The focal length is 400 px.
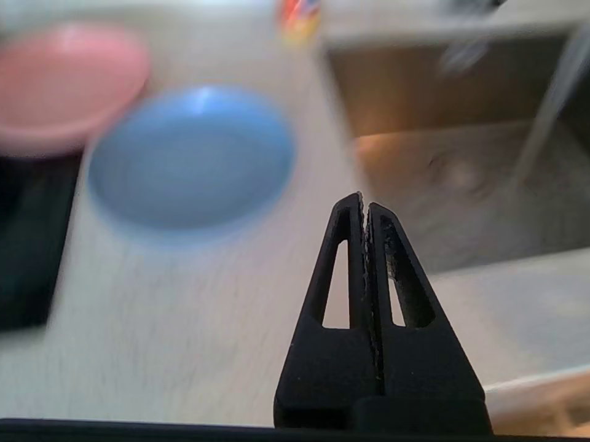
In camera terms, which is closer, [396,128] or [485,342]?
[485,342]

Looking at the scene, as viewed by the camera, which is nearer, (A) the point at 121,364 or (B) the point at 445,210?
(A) the point at 121,364

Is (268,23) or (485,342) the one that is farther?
(268,23)

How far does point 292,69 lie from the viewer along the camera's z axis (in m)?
0.538

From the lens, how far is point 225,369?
317mm

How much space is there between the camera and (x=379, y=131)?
0.758 metres

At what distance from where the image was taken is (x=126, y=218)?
0.376m

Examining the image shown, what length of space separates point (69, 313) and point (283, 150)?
25.0cm

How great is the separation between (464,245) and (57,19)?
2.307 feet

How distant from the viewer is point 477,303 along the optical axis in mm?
335

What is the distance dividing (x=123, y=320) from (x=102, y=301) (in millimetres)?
29

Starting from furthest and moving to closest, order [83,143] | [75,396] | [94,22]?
[94,22] > [83,143] > [75,396]

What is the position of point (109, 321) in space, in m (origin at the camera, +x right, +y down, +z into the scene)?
(-0.156, 0.085, 0.347)

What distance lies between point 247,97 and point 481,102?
1.636ft

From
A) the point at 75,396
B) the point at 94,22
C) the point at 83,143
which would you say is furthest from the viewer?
the point at 94,22

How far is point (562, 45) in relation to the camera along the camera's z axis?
67.3 cm

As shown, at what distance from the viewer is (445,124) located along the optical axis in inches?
30.26

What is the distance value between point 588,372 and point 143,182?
0.439m

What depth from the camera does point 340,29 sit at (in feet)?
1.980

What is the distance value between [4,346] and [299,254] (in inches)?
10.01

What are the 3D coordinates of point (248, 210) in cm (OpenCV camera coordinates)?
(-4.4, -1.0, 38.9)

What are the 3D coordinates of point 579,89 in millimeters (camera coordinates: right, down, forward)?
(543, -252, 729)

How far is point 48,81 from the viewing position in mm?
516
